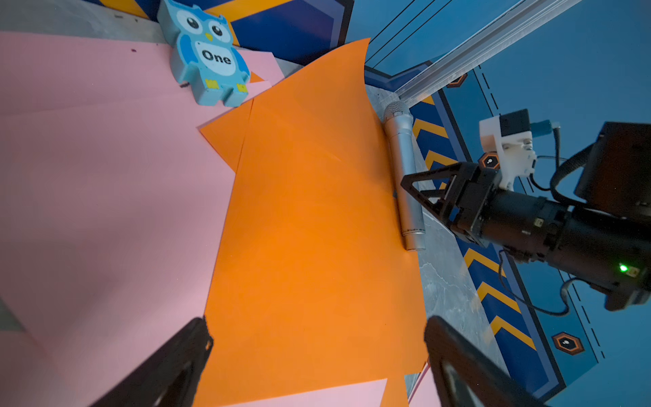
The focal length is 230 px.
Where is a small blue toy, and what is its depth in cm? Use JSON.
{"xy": [206, 62], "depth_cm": 16.5}
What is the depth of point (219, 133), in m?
0.174
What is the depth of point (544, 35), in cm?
41.9
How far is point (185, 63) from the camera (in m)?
0.154
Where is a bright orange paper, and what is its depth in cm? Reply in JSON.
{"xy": [315, 308], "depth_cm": 18.9}
